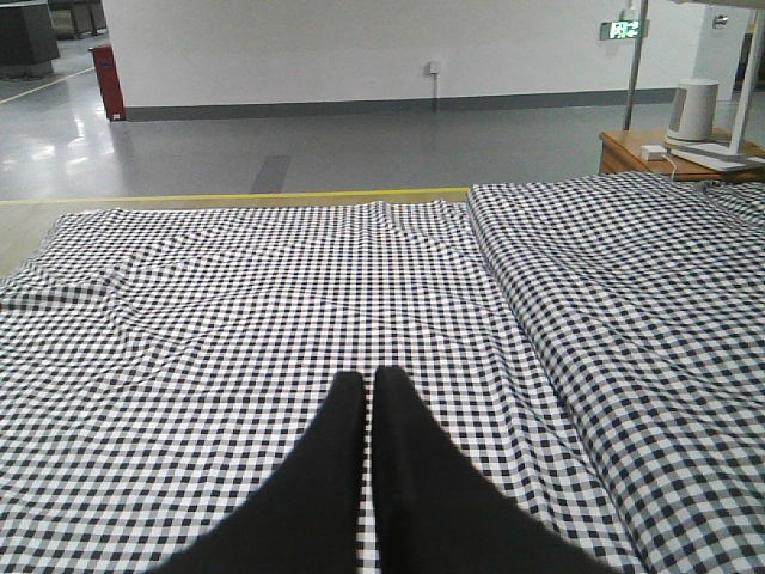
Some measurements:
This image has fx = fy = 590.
Can you estimate how long the white cylinder at (695, 102) is? Measure in meters. A rough figure will do.
Answer: 0.2
